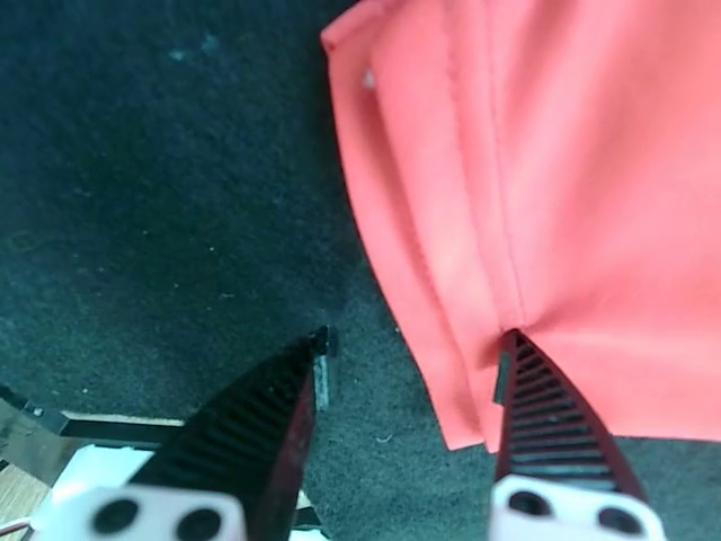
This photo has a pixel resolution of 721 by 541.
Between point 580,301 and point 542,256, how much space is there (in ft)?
0.049

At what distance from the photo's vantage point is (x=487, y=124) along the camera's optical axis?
96 mm

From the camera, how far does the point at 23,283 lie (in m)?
0.133

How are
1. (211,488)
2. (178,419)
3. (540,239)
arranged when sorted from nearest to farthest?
(211,488) → (540,239) → (178,419)

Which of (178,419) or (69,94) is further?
(178,419)

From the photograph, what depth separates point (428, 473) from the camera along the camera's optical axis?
163 mm

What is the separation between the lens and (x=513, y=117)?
0.316ft

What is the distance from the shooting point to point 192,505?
74 millimetres

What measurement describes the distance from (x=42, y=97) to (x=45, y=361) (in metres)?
0.083

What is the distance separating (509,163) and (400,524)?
139 millimetres

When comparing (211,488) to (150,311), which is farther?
(150,311)

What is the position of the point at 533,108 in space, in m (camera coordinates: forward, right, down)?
(0.096, 0.030, -0.030)

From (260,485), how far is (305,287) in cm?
5.1

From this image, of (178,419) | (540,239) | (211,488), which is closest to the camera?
(211,488)

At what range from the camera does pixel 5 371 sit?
0.154 metres

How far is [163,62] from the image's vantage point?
96mm

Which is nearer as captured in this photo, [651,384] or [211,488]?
[211,488]

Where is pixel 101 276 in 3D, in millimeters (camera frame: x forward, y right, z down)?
(128, -69, 1)

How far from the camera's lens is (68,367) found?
0.151m

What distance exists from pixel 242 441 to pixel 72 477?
0.107 meters

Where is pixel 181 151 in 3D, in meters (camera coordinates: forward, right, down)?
(0.106, -0.040, -0.025)

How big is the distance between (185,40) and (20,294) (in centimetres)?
8.7

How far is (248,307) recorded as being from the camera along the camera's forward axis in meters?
0.129
